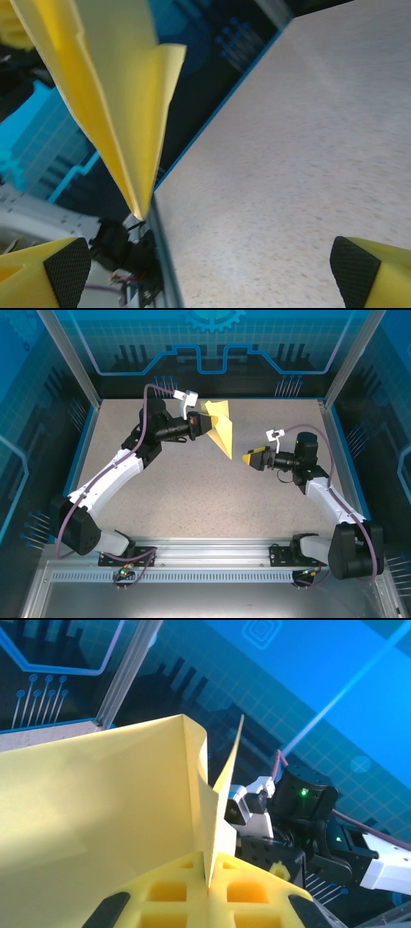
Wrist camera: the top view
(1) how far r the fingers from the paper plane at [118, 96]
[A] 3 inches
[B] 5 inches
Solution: [A]
